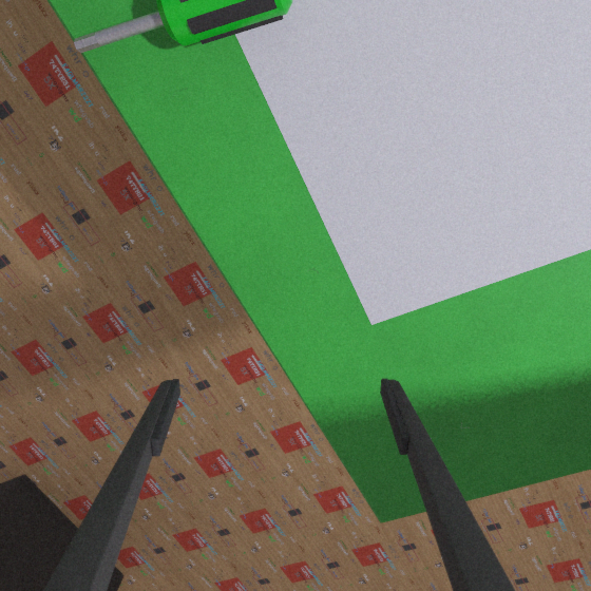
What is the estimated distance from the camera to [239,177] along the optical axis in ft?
0.756

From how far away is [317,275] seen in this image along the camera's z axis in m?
0.249

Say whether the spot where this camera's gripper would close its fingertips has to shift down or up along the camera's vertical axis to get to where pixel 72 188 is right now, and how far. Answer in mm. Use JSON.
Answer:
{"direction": "up", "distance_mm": 236}

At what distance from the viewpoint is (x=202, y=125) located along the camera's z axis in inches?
8.71

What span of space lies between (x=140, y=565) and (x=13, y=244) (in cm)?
104.9

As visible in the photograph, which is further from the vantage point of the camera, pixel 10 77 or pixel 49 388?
pixel 49 388

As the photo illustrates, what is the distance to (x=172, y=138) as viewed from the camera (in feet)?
0.740

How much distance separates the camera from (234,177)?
23.1 cm

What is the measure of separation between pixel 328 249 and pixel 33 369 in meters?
1.189

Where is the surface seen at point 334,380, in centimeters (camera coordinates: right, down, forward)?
(2.1, 4.7, 27.6)

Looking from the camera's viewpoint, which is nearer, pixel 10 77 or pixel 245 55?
pixel 245 55

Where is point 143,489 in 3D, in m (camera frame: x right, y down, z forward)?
(-0.418, 0.531, 1.364)

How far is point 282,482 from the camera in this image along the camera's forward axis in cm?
129.3

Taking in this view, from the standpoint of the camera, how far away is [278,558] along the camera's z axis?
1435 millimetres

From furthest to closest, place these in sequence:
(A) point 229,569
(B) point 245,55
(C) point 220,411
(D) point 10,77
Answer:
1. (A) point 229,569
2. (C) point 220,411
3. (D) point 10,77
4. (B) point 245,55

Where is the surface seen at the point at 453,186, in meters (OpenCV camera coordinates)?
(0.070, -0.048, 0.221)

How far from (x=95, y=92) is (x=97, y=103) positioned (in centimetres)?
2.0

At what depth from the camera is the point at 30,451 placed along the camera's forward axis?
1.346 metres

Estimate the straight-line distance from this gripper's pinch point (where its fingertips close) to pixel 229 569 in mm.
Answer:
1577

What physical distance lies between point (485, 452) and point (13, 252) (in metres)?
1.075

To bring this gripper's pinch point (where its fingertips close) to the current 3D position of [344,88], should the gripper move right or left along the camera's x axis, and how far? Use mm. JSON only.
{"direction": "right", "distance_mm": 24}

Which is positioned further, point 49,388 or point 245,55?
point 49,388

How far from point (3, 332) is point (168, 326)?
408 millimetres

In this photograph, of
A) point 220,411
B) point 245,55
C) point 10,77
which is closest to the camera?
point 245,55

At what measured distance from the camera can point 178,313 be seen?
1.092m

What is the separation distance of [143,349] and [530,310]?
1.024 meters

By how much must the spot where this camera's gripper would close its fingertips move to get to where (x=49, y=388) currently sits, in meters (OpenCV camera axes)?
(-0.608, 0.208, 1.104)
